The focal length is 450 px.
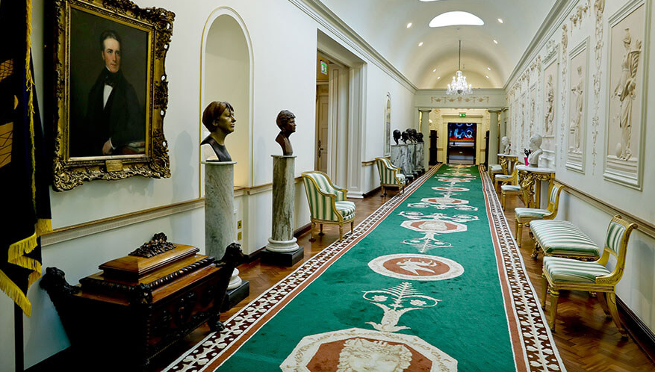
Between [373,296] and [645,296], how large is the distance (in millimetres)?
2340

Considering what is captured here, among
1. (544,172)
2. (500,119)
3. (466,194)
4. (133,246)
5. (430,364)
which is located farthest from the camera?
(500,119)

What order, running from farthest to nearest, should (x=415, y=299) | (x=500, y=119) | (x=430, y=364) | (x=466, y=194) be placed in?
(x=500, y=119)
(x=466, y=194)
(x=415, y=299)
(x=430, y=364)

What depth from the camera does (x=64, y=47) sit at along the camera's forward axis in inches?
119

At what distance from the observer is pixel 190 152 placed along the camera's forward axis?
14.8ft

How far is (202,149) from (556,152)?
6.53m

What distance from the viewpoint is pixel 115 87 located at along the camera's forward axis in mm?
3509

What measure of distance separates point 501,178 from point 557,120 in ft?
14.3

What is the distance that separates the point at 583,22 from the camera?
6.38 metres

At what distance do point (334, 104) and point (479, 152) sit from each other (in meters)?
20.8

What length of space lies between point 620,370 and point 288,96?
522 cm

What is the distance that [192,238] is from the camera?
4.64 metres

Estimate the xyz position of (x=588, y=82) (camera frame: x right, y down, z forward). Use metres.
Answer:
(3.43, -1.36, 5.94)

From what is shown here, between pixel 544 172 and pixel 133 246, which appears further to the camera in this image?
pixel 544 172

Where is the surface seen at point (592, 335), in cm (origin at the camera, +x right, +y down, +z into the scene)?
(220, 124, 375)

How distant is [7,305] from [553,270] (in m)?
4.05

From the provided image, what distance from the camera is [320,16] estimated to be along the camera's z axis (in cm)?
803

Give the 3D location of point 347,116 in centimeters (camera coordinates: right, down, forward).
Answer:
(51, -173, 1137)

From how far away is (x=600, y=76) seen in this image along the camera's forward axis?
5.41 m

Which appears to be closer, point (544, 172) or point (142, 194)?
point (142, 194)

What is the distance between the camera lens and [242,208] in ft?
19.0

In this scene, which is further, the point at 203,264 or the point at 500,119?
the point at 500,119

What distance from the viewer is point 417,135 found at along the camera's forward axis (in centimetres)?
1879
